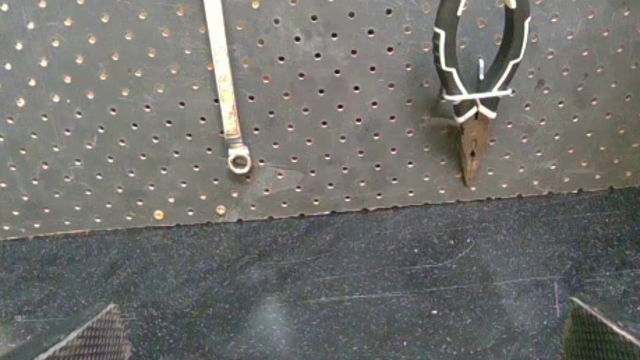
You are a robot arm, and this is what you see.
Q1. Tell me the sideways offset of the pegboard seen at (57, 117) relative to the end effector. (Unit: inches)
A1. 8.8 inches left to line up with the pegboard seen at (57, 117).

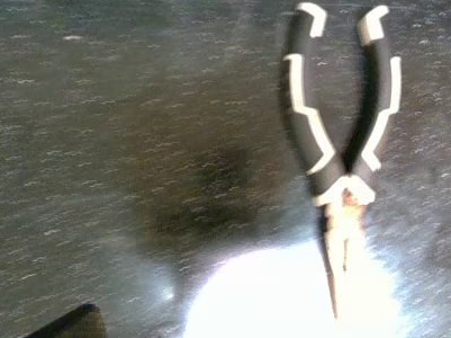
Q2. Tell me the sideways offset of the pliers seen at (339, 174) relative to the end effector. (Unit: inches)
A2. 1.1 inches right to line up with the pliers seen at (339, 174).

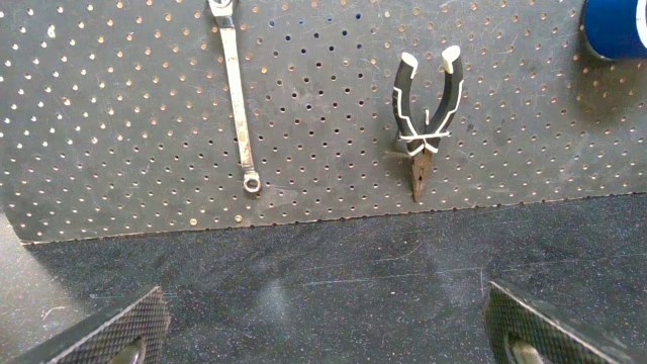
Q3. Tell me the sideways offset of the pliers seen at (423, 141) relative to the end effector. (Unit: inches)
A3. 3.3 inches right to line up with the pliers seen at (423, 141).

